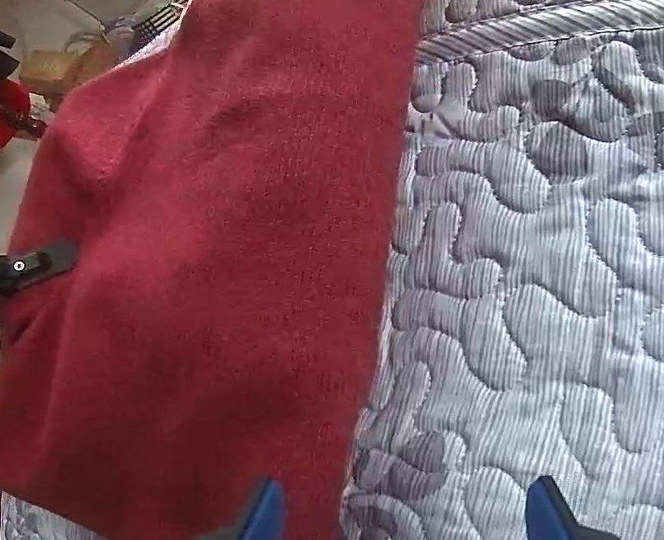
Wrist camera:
> Work out how far the point at [600, 508] is from the camera's viewpoint. Use cm.
about 19 cm
> What's the depth of the point at [130, 40] in this frame? Use cm.
about 215 cm
> Do you think the point at [444, 130] or the point at [443, 414] is closer to the camera?
the point at [443, 414]
> What's the range from the camera to the point at [261, 247]? Use cm.
about 27 cm
